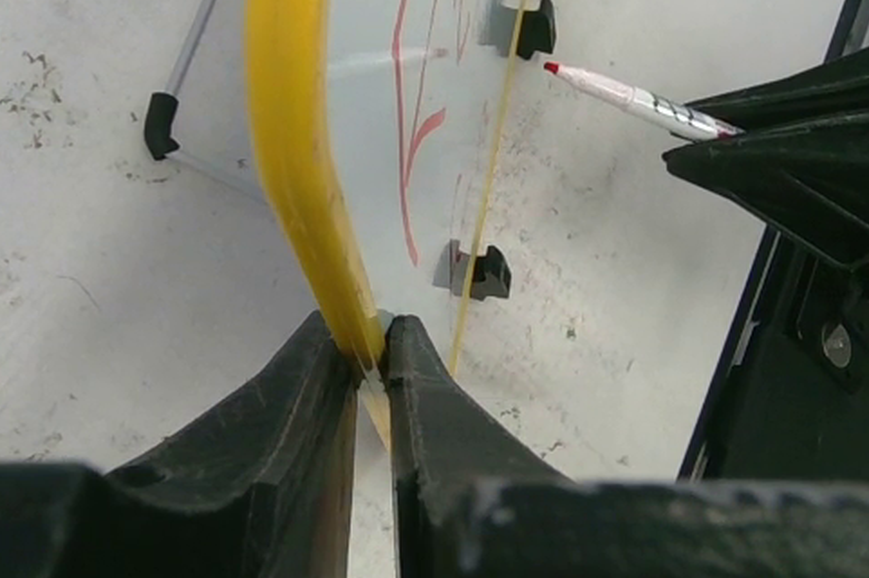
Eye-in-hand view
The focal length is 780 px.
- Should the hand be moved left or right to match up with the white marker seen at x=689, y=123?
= right
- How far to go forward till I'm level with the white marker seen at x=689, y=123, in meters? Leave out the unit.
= 0.132
